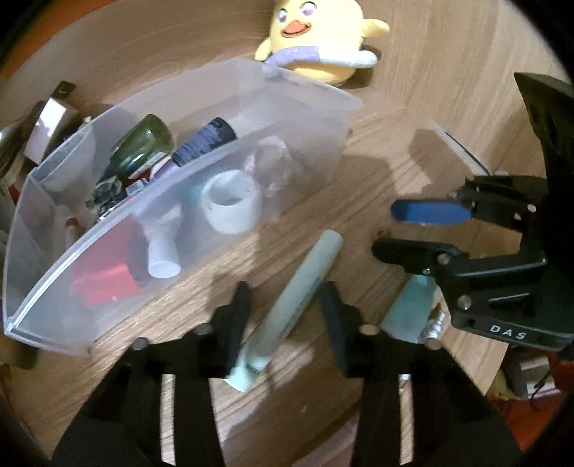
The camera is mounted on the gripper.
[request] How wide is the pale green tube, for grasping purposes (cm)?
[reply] approximately 1.6 centimetres
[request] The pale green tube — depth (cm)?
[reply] approximately 11.0 centimetres
